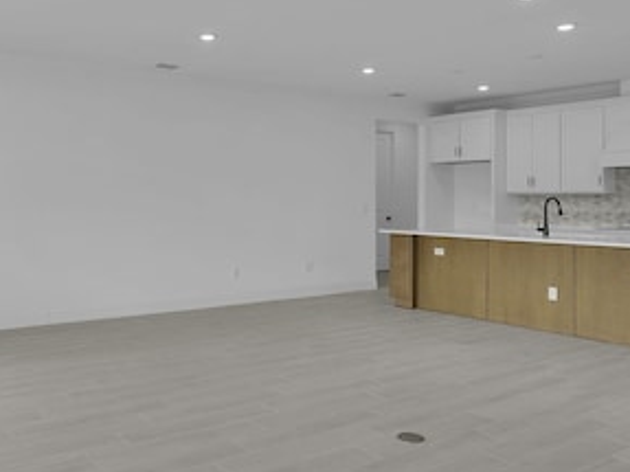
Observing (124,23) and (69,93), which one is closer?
(124,23)

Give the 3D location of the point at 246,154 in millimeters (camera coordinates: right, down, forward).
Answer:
(-866, -1006, 8030)

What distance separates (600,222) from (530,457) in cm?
621

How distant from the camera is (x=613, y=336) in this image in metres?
6.39

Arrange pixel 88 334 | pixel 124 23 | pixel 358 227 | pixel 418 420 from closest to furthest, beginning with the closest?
pixel 418 420, pixel 124 23, pixel 88 334, pixel 358 227

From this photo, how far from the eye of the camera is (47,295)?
6318 millimetres

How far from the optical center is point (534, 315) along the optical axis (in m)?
6.95

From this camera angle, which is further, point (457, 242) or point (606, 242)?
point (457, 242)

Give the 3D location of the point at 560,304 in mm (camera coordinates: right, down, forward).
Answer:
(2221, 614, 6751)

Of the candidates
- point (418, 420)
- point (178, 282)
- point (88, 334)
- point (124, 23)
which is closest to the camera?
point (418, 420)

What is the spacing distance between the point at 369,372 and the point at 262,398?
1059 mm

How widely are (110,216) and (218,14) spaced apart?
283cm

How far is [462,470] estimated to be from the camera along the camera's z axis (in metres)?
3.32

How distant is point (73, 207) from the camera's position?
6478 millimetres

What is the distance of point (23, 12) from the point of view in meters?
4.56

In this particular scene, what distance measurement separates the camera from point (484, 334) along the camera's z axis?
6580 millimetres

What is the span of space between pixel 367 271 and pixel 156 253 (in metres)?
3.36

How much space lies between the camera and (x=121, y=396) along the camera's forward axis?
13.6 ft

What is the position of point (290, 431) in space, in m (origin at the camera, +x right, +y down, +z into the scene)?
(-0.16, 1.06, 3.69)

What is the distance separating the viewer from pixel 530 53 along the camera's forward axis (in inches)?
267

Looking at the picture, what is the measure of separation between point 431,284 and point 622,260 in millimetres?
2062

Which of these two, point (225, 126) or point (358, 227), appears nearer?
point (225, 126)

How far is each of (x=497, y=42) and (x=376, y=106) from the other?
336 cm
